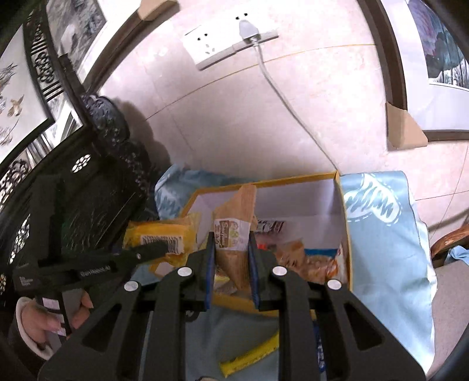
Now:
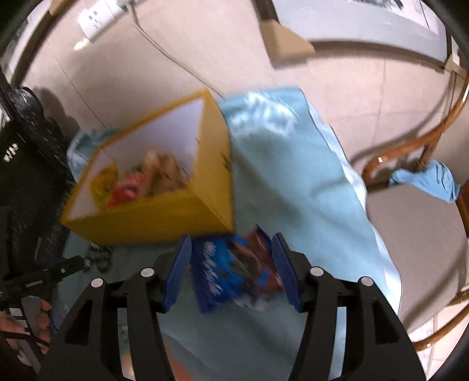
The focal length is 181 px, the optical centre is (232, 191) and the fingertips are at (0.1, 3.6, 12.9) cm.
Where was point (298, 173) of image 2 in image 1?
[392, 265]
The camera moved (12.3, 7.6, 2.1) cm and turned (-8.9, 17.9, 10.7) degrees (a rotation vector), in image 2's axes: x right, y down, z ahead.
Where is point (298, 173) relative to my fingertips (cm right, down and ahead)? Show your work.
Match in image 1: (392, 265)
Lens distortion: too large to triangulate
Estimated depth ≈ 26.0 cm
Right of the camera ≈ 9.9 cm
Down from the camera ≈ -2.7 cm
Offset = (right, down, depth) - fingertips = (9.9, -2.7, 26.0) - (0.1, 3.6, 12.9) = (9.8, -6.3, 13.1) cm
Between the fingers? no
